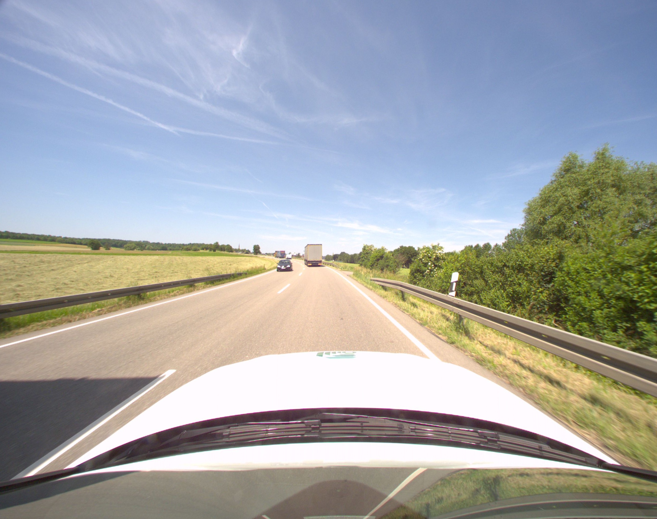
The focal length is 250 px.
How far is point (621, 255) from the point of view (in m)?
6.29

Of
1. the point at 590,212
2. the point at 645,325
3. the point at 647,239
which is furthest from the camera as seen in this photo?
the point at 590,212

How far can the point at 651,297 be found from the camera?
524 centimetres

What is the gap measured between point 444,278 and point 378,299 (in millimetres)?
6788

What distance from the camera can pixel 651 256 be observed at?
5.61 metres

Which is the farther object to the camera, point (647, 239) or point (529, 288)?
point (529, 288)

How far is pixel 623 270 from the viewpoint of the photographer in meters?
6.21

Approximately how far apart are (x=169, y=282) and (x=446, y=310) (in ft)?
37.3

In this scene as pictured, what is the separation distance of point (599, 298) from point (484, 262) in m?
5.29

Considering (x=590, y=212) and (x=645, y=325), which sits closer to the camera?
(x=645, y=325)

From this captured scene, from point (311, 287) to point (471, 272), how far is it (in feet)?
27.9

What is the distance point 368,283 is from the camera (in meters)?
14.0

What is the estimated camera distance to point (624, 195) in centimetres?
2247

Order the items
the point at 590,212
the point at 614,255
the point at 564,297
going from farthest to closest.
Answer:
the point at 590,212, the point at 564,297, the point at 614,255

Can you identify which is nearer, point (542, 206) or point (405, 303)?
point (405, 303)

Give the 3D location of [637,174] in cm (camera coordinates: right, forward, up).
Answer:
(2861, 2311, 779)

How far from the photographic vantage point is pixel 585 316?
21.5 feet

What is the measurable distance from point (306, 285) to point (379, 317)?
27.0 feet

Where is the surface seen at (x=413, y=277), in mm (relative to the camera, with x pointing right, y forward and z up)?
(6452, 19837, -1539)

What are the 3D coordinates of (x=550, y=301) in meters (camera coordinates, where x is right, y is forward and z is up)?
(8.22, 9.29, -1.61)

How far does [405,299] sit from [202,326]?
259 inches

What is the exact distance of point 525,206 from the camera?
30.1 metres

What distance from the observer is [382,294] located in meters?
9.89
